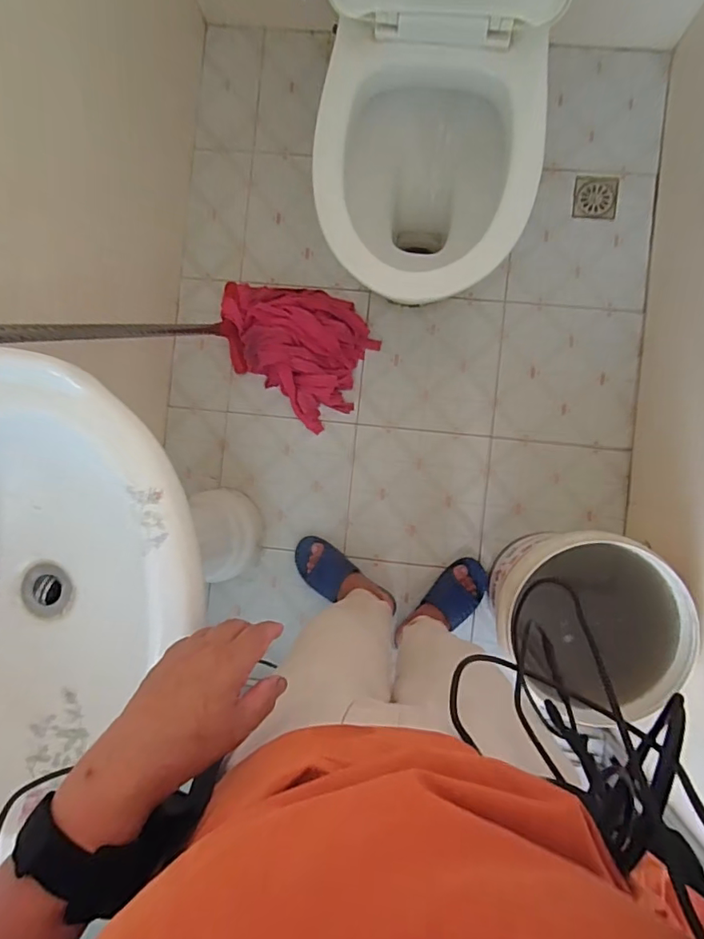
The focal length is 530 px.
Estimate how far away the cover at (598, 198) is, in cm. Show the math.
Endpoints: (572, 198), (618, 198)
Physical size ≈ 10.1 cm
Size in pixels = 618 − 572 = 46 px
Distance from the camera = focal length × physical size ÷ size in pixels = 530 × 10.1 ÷ 46 = 116.4 cm
